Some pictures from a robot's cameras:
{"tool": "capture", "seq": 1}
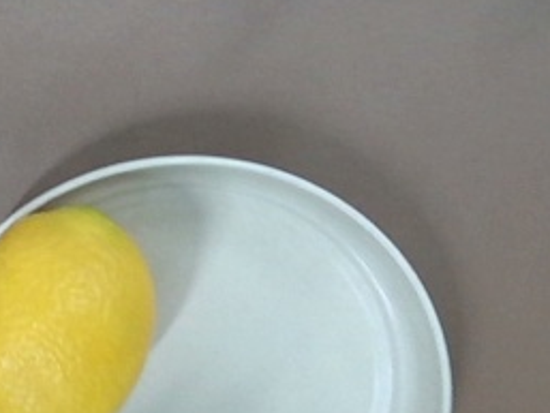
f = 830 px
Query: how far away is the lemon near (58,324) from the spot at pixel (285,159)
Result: Around 0.111 m.
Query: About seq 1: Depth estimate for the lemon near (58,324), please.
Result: Around 0.260 m.
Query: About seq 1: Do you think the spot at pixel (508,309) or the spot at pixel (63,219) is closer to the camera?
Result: The spot at pixel (63,219).
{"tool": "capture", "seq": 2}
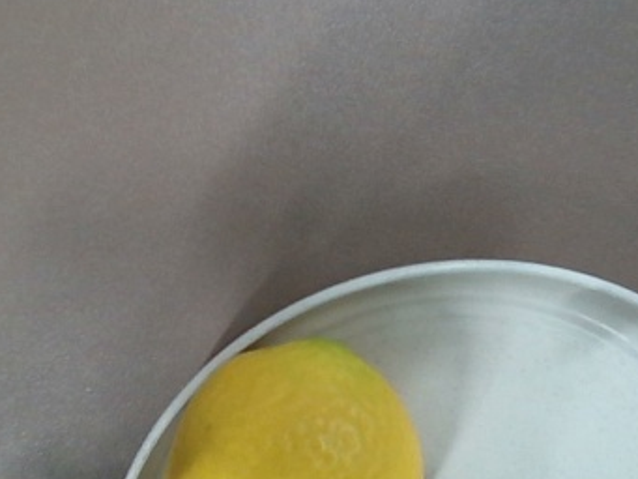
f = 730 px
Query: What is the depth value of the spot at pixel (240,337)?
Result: Around 0.204 m.
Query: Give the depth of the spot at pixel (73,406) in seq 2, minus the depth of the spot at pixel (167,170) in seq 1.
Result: -0.078 m.
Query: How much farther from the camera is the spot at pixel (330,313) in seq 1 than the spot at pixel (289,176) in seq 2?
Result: 0.122 m.
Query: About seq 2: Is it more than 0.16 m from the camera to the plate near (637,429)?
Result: Yes.
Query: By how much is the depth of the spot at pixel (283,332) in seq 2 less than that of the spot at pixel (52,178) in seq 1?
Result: 0.107 m.
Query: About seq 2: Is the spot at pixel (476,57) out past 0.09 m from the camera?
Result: Yes.
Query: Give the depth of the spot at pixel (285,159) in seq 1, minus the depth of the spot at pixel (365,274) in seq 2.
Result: 0.109 m.
